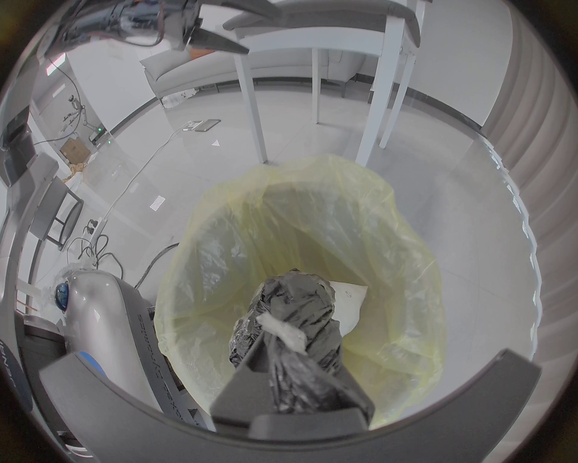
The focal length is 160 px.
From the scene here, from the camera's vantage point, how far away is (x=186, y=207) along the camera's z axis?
46.9 cm

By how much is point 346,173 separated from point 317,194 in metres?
0.036

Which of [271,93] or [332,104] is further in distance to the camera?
[271,93]

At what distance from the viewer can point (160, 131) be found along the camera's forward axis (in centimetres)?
86.9

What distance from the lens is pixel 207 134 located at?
27.79 inches

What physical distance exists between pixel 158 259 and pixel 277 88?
58.98 inches

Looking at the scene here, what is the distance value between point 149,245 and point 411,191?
0.909m

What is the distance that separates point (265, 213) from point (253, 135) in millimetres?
426

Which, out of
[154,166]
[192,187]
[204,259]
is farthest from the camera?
[154,166]

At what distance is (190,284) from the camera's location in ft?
0.365

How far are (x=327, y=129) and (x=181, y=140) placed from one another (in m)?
0.807

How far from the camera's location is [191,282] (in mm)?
113

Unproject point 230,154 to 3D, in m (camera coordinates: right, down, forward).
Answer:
(-0.244, -0.323, 0.587)

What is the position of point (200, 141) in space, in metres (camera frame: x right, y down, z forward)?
(-0.467, -0.473, 0.677)

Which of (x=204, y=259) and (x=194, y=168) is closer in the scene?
(x=204, y=259)

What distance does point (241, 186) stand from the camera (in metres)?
0.151

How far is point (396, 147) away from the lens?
556mm

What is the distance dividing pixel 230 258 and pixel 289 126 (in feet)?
2.460

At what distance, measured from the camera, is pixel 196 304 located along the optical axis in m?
0.115

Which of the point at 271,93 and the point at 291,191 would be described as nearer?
the point at 291,191

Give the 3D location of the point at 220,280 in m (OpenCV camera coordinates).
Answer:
(-0.064, 0.046, 0.136)

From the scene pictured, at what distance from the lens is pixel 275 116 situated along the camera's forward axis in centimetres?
73.8

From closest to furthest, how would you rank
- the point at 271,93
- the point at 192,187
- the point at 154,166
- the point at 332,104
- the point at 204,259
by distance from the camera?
the point at 204,259, the point at 192,187, the point at 154,166, the point at 332,104, the point at 271,93
